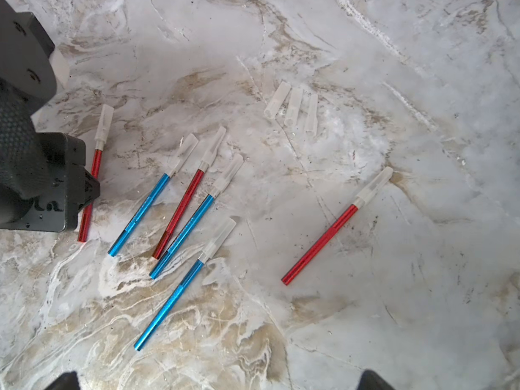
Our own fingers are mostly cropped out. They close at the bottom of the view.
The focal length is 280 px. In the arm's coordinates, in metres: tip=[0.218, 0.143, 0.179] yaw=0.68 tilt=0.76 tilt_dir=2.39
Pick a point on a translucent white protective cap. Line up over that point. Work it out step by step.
Translucent white protective cap: pixel (367, 193)
Going straight down, the gripper lands at: (245, 344)
Gap right in the image: about 0.115 m
Gap up in the image: about 0.125 m
Image right, in the arm's axes = (cos(yaw), sin(yaw)) = (cos(0.68), sin(0.68)) = (0.778, 0.629)
Image up, in the arm's axes = (-sin(yaw), cos(yaw)) = (-0.629, 0.778)
Move = gap right * image right + gap up * image up = 0.115 * (0.778, 0.629) + 0.125 * (-0.629, 0.778) = (0.011, 0.170) m
Target = tip + move = (0.218, 0.143) + (0.011, 0.170) = (0.229, 0.313) m
Distance to move = sqrt(0.011^2 + 0.170^2) = 0.170 m
Lined up to begin with (within 0.02 m)? 0.170 >= 0.02, so no
